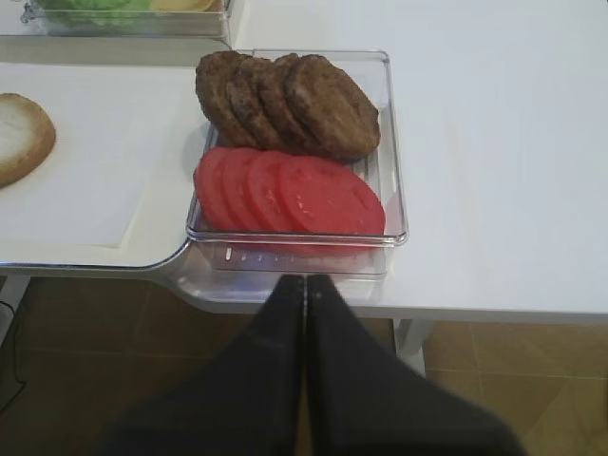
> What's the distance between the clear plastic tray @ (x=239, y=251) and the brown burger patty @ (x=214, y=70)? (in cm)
Straight-line distance, the clear plastic tray @ (x=239, y=251) to the brown burger patty @ (x=214, y=70): 13.4 centimetres.
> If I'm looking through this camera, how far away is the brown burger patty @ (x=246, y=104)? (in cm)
The brown burger patty @ (x=246, y=104) sits 32.4 centimetres from the camera.
